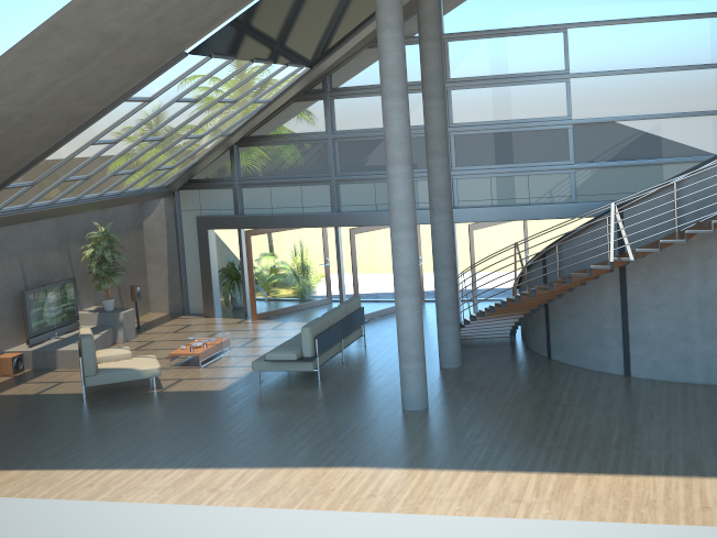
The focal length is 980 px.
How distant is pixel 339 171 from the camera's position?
2046cm

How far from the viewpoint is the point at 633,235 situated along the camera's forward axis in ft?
46.6

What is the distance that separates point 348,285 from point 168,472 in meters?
13.0

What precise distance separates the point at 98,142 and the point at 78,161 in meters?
0.70

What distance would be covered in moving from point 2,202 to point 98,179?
2221 millimetres

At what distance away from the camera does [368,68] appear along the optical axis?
781 inches

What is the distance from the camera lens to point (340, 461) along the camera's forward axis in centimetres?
1202

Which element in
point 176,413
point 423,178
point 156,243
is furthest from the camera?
point 156,243

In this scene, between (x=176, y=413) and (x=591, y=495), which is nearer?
(x=591, y=495)

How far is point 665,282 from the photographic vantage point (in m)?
14.0

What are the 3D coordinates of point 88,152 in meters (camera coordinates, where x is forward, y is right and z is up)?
(16.09, -4.38, 1.90)

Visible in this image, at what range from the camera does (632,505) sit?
995 centimetres

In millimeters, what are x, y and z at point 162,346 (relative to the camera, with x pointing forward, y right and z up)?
(19540, -3835, -1496)

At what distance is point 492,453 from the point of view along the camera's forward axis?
11827 mm

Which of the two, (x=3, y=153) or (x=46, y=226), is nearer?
(x=3, y=153)

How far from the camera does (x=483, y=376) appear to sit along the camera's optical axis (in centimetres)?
1534

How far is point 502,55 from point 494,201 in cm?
291

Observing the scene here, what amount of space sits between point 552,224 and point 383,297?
16292 mm

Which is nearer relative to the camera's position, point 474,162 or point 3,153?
point 3,153

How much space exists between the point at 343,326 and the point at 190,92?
4.69m

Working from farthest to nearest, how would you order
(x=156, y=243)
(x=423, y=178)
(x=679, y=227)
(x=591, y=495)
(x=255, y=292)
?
(x=156, y=243) → (x=255, y=292) → (x=423, y=178) → (x=679, y=227) → (x=591, y=495)

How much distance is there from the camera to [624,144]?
1866 centimetres

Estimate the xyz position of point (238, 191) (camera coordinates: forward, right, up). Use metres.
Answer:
(21.55, -2.64, 1.70)
